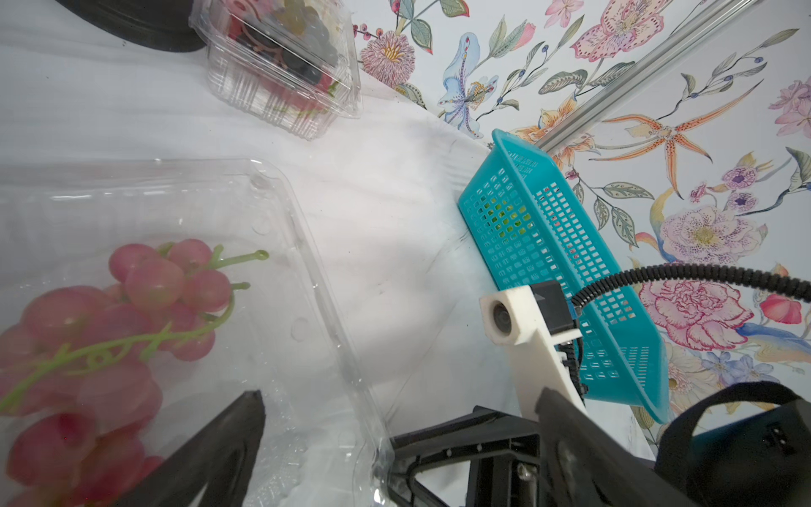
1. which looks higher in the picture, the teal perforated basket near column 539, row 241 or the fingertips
the teal perforated basket near column 539, row 241
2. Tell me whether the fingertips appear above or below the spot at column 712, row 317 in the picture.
below
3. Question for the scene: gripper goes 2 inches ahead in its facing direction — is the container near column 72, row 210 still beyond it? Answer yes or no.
yes
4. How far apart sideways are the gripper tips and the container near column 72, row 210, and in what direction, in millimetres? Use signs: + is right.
-173
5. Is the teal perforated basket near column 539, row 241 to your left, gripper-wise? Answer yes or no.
no
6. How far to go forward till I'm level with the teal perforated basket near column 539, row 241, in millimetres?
241
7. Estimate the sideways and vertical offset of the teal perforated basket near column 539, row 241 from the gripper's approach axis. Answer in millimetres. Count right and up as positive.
[163, -59]
